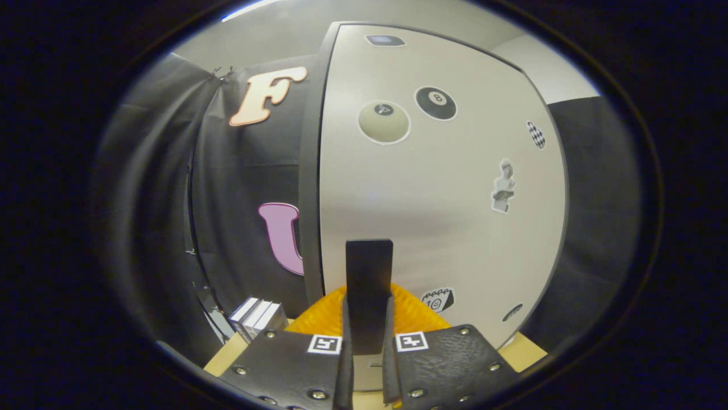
Let me know whether the block-shaped sticker at pixel <438, 299> is farther from the camera than 7 centimetres.
A: No B: Yes
B
distance from camera to the cream ball sticker at pixel <384, 122>?
A: 49 centimetres B: 28 centimetres C: 9 centimetres D: 15 centimetres
D
Tell me how far it is between the block-shaped sticker at pixel <438, 299> and the cream ball sticker at pixel <384, 122>.
A: 21 centimetres B: 4 centimetres C: 10 centimetres
A
Is the spot at pixel <368, 118> less than 20 centimetres away from where the picture was taken?
A: Yes B: No
A
Distance of the black eight-ball sticker at pixel <435, 102> relative to the spot at pixel <511, 241>?
A: 11 centimetres B: 20 centimetres
B
What depth does the camera see the spot at pixel <522, 226> at?
A: 17 centimetres B: 26 centimetres
A
